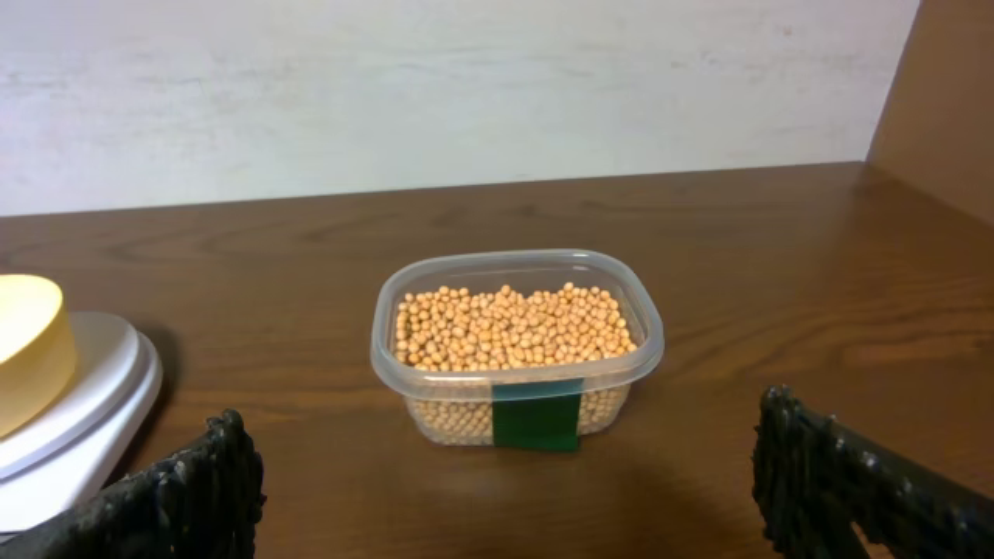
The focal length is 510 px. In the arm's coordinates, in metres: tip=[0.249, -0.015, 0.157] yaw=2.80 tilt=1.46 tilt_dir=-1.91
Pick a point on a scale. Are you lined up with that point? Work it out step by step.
Scale: at (59, 452)
Spot straight below the gripper: below the picture
Offset right in the picture ~ -0.237 m
Offset up in the picture ~ 0.118 m
Picture right, in the arm's axes = (cos(yaw), sin(yaw)) = (cos(2.80), sin(2.80)) = (-0.942, 0.335)
Picture up, in the arm's axes = (-sin(yaw), cos(yaw)) = (-0.335, -0.942)
Move = offset right * picture right + offset up * picture up = -0.237 * (-0.942, 0.335) + 0.118 * (-0.335, -0.942) = (0.184, -0.191) m
Target = tip + move = (0.249, -0.015) + (0.184, -0.191) = (0.433, -0.206) m
Distance to move = sqrt(0.184**2 + (-0.191)**2) = 0.265 m
Lined up (within 0.02 m)? 0.265 >= 0.02, so no
